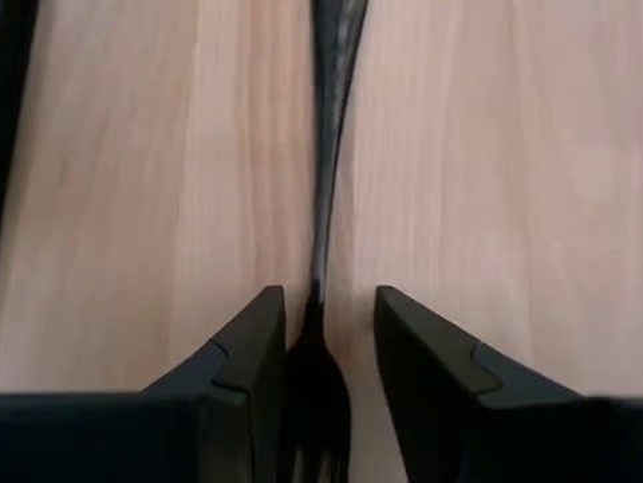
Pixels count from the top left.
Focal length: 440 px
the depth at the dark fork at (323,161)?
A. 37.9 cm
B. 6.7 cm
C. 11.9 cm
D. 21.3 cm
C
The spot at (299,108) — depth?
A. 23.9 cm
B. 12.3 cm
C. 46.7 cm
B
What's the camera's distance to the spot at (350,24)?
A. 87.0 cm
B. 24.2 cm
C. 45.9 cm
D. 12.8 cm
D
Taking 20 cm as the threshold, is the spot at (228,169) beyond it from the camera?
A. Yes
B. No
B
